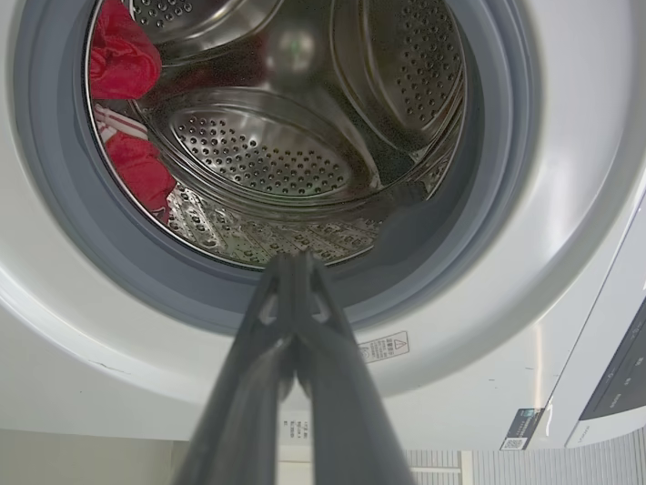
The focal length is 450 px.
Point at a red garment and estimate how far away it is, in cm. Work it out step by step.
Location: (126, 57)
Edge pixels: (124, 5), (124, 98)
Size in pixels = 98 - 5 = 93 px
True size ≈ 9.5 cm
Depth = focal length * true size / size in pixels = 450 * 9.5 / 93 = 46.0 cm
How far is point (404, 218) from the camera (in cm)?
39.4
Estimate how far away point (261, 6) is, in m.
0.602
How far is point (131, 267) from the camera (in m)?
0.367
